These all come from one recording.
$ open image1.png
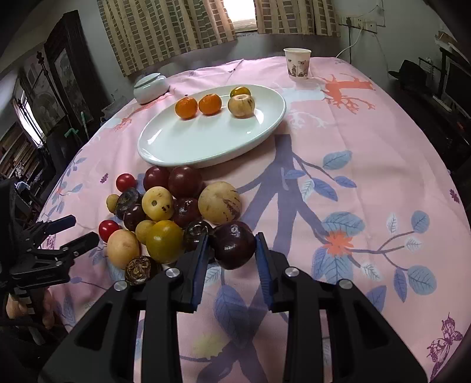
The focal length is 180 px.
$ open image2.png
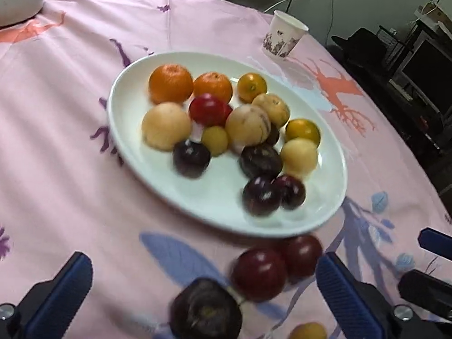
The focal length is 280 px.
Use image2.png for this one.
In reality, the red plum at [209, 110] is 3.5cm wide.
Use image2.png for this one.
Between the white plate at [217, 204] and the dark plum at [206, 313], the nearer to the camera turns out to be the dark plum.
